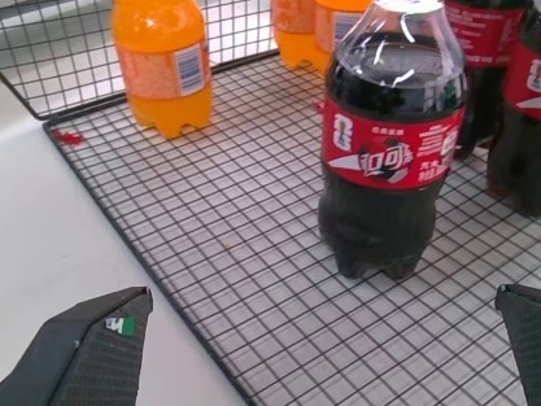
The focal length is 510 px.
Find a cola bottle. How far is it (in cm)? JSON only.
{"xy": [389, 116], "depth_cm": 21.1}
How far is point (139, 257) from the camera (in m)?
0.295
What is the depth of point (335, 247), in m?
0.273
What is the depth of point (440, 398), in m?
0.233
